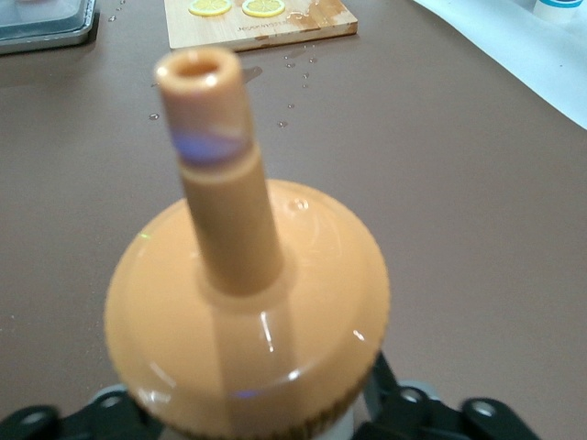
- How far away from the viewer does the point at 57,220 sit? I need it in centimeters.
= 27.7
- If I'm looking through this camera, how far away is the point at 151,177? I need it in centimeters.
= 30.5
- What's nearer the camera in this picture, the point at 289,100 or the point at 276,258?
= point at 276,258
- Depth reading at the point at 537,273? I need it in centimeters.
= 23.8
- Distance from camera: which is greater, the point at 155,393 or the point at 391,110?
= point at 391,110
